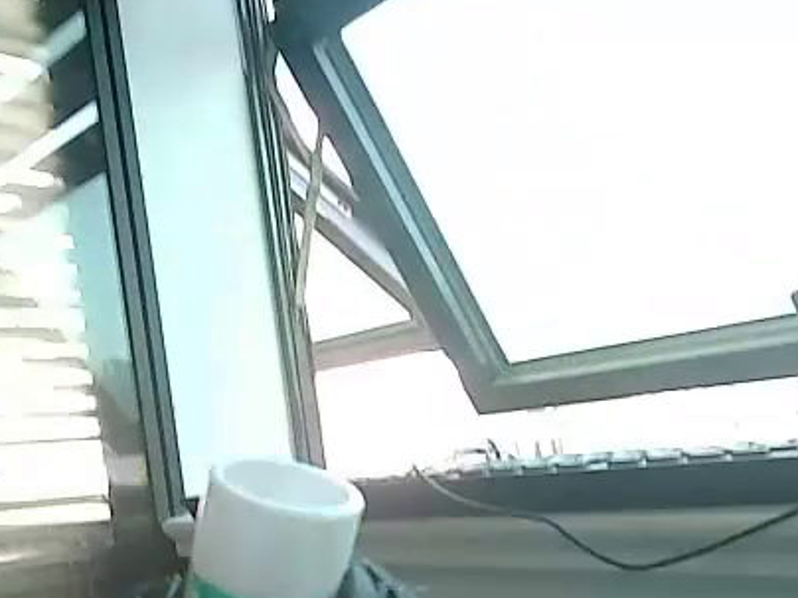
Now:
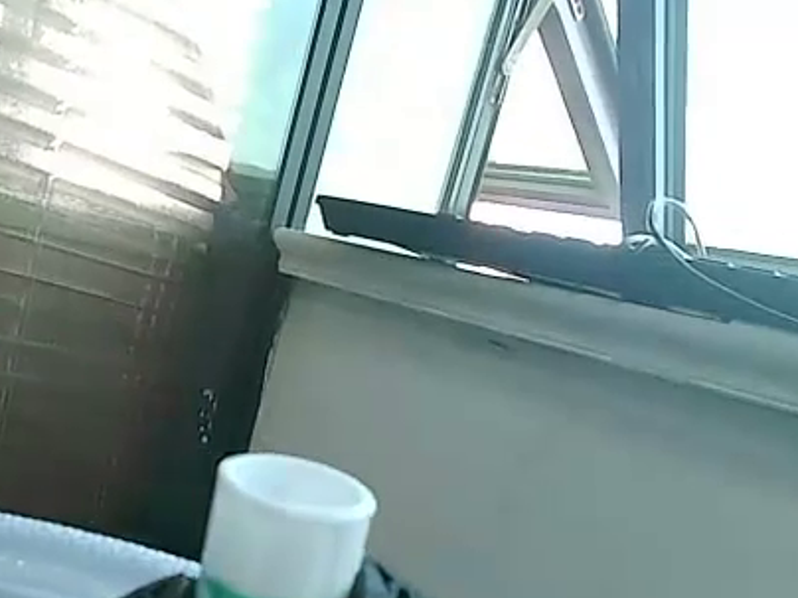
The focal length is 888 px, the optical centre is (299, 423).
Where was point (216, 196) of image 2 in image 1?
[107, 515]
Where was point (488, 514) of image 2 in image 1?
out of view
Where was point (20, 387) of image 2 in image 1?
out of view
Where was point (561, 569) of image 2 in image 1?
out of view
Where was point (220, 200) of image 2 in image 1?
[111, 517]
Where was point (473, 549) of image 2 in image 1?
out of view
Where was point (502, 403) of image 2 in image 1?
out of view
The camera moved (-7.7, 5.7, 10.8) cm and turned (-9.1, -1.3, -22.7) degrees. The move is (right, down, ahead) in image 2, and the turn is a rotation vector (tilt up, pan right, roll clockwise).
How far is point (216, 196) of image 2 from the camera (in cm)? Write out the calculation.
Match in image 1: (107, 515)
Lens distortion: small
With the camera's turn undone = (107, 515) rotated by (9.1, 1.3, 22.7) degrees = (134, 300)
Shift in y = 300 - 196 = 104 px
Pixels from centre = 300 - 423 = -123 px
Depth = (focal length * move down - pixels from centre * move ahead) / shift = (888 * 5.7 - (-123) * 10.8) / 104 = (5061.6 - (-1328.4)) / 104 = 6390 / 104 = 61.4 cm
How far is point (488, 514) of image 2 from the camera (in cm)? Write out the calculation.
Match in image 1: out of view, so can't triangulate
Depth ~ 50.6 cm
